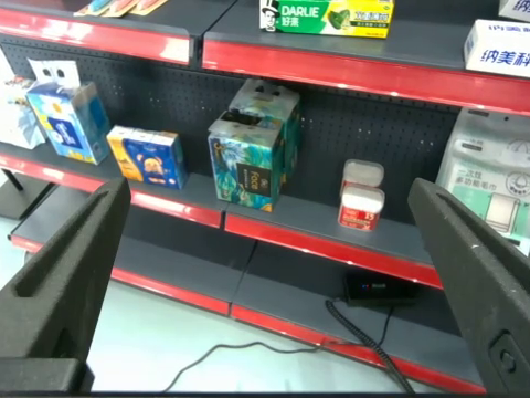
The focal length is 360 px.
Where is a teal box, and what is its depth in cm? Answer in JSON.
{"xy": [70, 111], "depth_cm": 80.4}
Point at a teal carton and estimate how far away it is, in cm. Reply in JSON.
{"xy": [265, 100], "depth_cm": 76.5}
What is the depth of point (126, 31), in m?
0.56
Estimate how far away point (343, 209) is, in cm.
74.6
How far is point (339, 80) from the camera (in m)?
0.49
